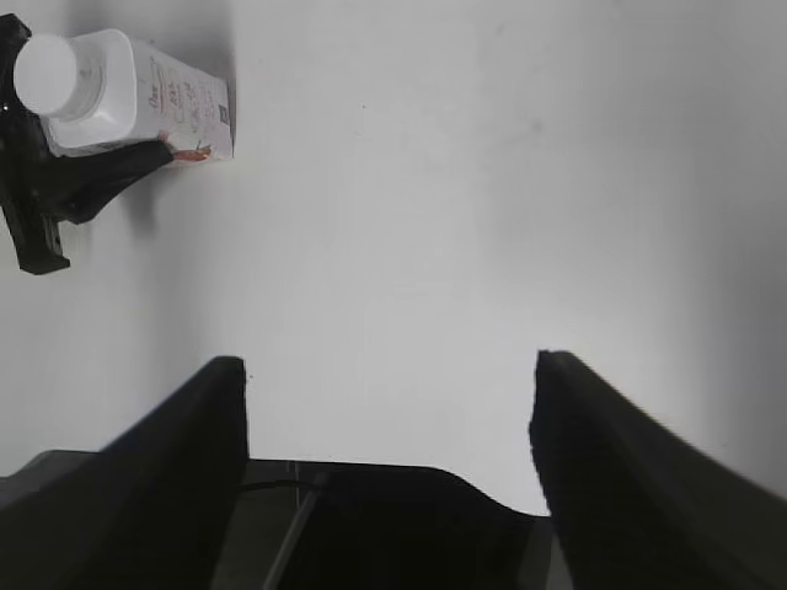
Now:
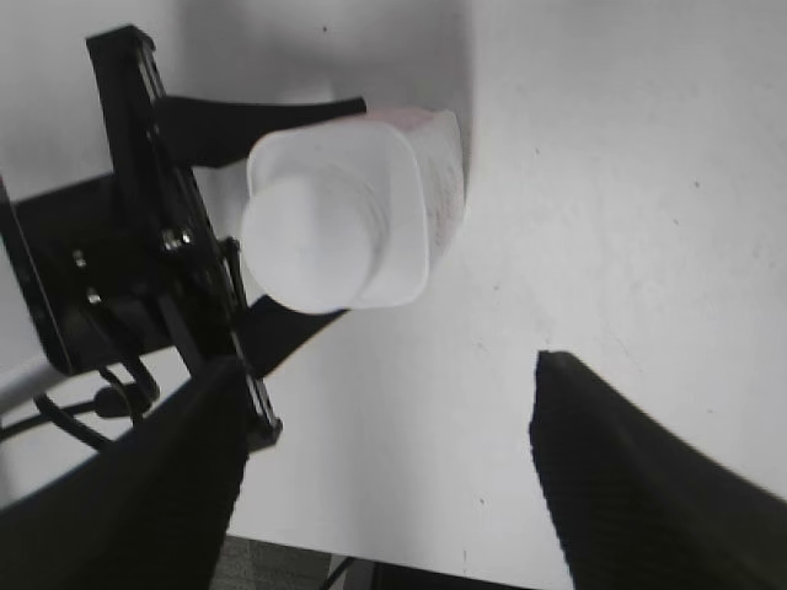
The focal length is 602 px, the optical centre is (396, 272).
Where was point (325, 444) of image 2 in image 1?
[143, 346]
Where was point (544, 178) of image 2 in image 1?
[279, 110]
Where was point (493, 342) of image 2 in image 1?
[256, 235]
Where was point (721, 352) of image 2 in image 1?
[391, 216]
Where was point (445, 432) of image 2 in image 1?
[227, 318]
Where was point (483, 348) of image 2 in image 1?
[250, 241]
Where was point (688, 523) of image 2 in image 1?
on the gripper
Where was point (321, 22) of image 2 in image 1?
[153, 31]
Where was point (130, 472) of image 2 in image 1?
on the gripper
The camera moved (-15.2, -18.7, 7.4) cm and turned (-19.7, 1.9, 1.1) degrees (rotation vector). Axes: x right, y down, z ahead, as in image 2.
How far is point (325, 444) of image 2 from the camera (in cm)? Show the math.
Same point in image 1: (143, 346)
Lens distortion: small
Without the rotation = (143, 346) rotated by (19.7, -1.9, -1.1) degrees = (114, 141)
Disparity in y = 141 - 444 = -303 px
Pixels from centre = 141 - 272 = -131 px
Depth = (focal length * move down - pixels from centre * move ahead) / disparity = (602 * (-18.7) - (-131) * 7.4) / (-303) = (-11257.4 - (-969.4)) / (-303) = -10288 / (-303) = 34.0 cm
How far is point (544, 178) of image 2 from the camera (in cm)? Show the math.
Same point in image 1: (279, 110)
Lens distortion: small
Without the rotation = (279, 110) rotated by (19.7, -1.9, -1.1) degrees = (230, -145)
Disparity in y = -145 - 178 = -323 px
Pixels from centre = -145 - 272 = -417 px
Depth = (focal length * move down - pixels from centre * move ahead) / disparity = (602 * (-18.7) - (-417) * 7.4) / (-323) = (-11257.4 - (-3085.8)) / (-323) = -8171.6 / (-323) = 25.3 cm
